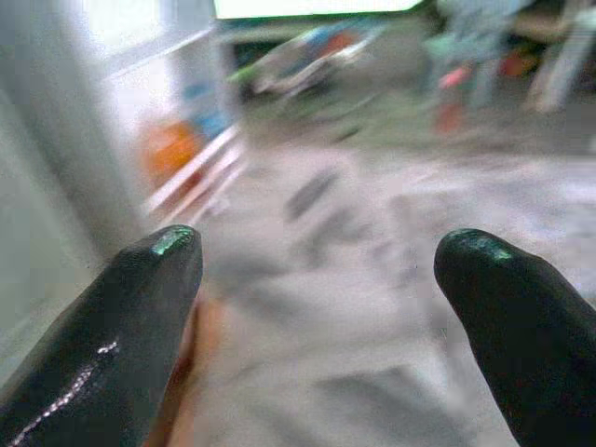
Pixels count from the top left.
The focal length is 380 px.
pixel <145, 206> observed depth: 27 in
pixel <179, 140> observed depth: 31 in
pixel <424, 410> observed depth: 32 in
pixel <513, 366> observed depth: 3 in
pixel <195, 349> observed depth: 33 in
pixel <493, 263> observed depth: 3 in
